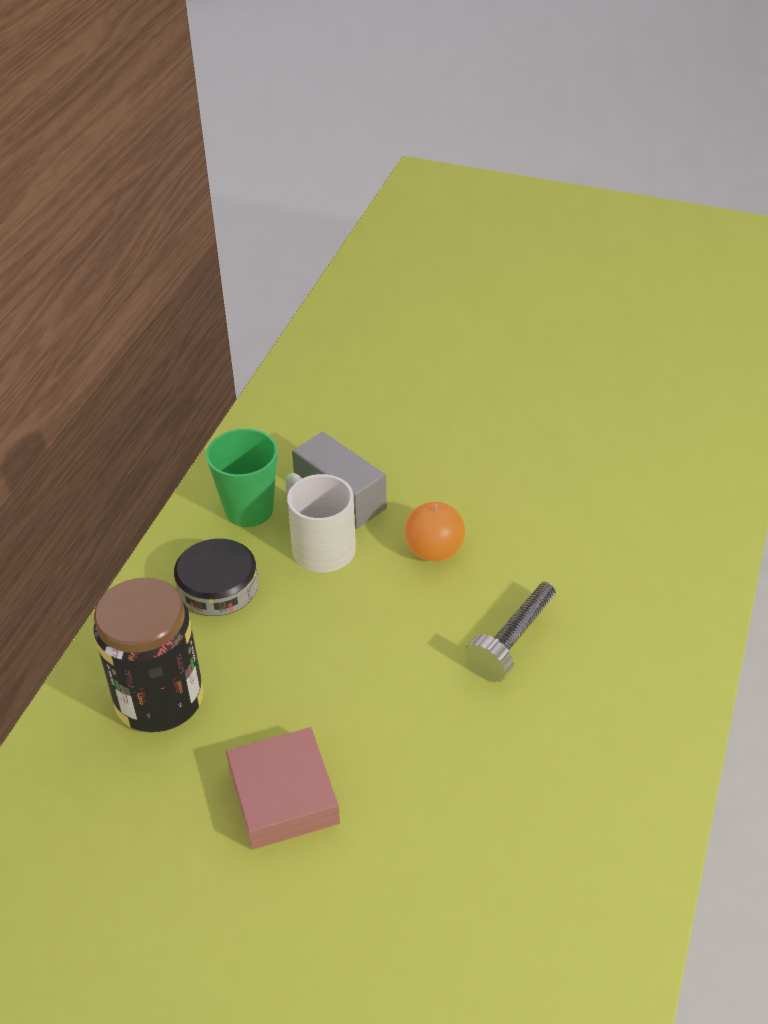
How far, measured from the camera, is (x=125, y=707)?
114.9 cm

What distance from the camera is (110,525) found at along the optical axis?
2.063 meters

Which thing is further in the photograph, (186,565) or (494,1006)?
(186,565)

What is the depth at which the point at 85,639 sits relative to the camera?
1256 millimetres

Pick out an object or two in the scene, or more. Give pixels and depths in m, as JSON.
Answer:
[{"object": "can", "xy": [216, 577], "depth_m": 1.266}, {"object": "mug", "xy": [321, 535], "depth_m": 1.277}]

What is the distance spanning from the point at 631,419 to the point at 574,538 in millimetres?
217

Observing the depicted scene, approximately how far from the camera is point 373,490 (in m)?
1.344

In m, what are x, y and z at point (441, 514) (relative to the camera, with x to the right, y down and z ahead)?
(0.060, 0.003, 1.293)

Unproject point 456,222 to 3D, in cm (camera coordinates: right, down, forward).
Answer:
(10.6, -42.1, 180.2)

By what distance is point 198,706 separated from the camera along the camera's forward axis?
1.186m

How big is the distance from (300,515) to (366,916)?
412 millimetres

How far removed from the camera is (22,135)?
62.21 inches

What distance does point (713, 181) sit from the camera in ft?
11.390

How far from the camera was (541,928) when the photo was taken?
3.377 ft

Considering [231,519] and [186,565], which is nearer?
[186,565]

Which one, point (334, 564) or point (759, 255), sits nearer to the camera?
point (334, 564)

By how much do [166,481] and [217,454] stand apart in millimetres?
912

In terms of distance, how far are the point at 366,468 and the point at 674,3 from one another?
11.784ft
